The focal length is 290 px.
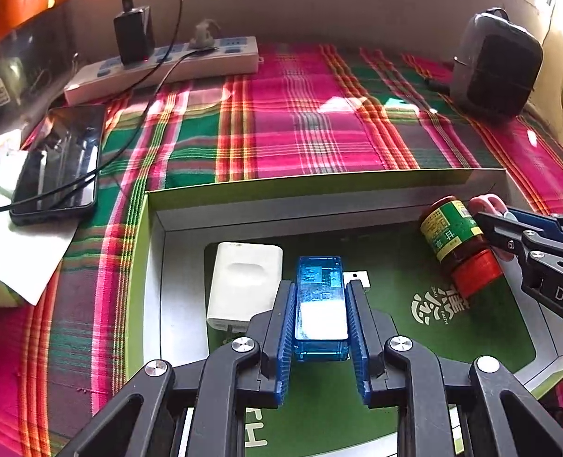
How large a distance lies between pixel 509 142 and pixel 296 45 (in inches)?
12.75

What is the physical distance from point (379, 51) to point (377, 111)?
22.0 centimetres

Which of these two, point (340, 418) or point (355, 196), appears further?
point (355, 196)

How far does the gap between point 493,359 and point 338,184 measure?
0.117 meters

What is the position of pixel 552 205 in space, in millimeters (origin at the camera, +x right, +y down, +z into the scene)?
(273, -20, 195)

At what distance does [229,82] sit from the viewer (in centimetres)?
28.0

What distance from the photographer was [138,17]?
0.759ft

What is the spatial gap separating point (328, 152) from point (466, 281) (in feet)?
0.457

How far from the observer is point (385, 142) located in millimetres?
228

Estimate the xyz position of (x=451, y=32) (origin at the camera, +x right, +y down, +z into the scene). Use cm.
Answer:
(29.3, -35.2, 35.7)

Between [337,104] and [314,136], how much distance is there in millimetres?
65

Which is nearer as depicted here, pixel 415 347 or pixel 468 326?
pixel 415 347

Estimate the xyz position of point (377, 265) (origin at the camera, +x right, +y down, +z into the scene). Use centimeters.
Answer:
(5.4, 2.1, 15.7)

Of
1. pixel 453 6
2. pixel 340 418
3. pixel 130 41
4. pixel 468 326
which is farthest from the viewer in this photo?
pixel 453 6

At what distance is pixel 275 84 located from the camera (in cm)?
27.9

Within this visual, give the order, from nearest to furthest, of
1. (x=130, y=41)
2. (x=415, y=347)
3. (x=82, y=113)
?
1. (x=415, y=347)
2. (x=82, y=113)
3. (x=130, y=41)

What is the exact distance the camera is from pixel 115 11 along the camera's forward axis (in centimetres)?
31.8

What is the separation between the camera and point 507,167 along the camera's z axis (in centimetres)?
22.2

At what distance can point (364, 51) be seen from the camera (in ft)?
1.220

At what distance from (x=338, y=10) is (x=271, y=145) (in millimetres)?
322

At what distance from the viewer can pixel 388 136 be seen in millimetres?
234

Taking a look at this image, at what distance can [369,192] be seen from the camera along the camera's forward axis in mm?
160

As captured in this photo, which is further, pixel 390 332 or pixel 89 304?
pixel 89 304
